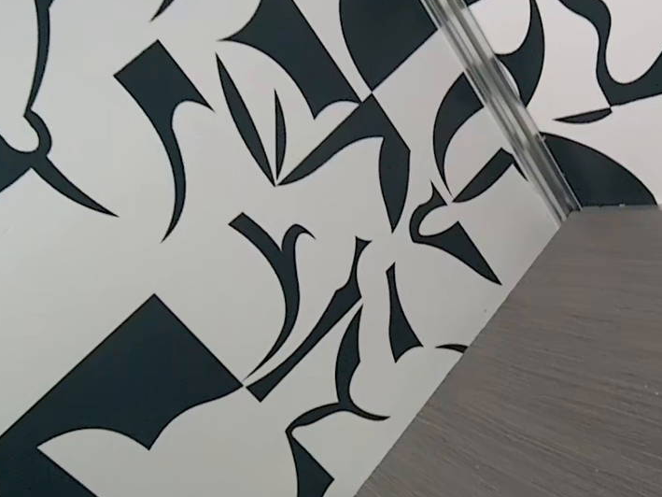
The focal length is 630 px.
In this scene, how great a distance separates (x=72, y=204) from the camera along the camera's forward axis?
0.665 metres

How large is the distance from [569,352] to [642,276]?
11.4cm

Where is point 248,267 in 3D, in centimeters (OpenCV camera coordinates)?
(-8.3, 2.0, 73.0)

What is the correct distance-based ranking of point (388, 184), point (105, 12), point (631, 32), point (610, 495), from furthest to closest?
point (388, 184) > point (105, 12) > point (631, 32) > point (610, 495)

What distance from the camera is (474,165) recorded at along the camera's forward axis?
0.832 m

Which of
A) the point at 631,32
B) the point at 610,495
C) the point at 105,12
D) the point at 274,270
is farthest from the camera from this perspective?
the point at 274,270

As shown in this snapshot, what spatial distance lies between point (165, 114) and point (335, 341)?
0.299m

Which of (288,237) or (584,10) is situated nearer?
(584,10)

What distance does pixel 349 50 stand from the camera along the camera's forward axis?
76.3 centimetres

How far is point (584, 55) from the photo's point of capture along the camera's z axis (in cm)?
68.5

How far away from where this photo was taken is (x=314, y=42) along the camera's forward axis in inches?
29.35

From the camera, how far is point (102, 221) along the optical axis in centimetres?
67.6

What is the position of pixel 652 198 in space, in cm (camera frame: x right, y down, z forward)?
(40.9, -6.0, 73.5)

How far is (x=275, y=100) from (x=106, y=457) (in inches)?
15.25

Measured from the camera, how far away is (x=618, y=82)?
66.7cm

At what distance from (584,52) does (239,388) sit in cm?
52.8

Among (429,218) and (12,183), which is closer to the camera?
(12,183)

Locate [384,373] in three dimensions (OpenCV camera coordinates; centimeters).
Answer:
(7.2, 14.8, 79.7)

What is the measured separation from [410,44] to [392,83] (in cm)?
5.4

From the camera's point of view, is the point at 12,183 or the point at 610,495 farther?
the point at 12,183

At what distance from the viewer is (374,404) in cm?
79.3

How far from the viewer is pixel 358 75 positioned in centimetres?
76.8

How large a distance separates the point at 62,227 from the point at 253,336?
212 mm
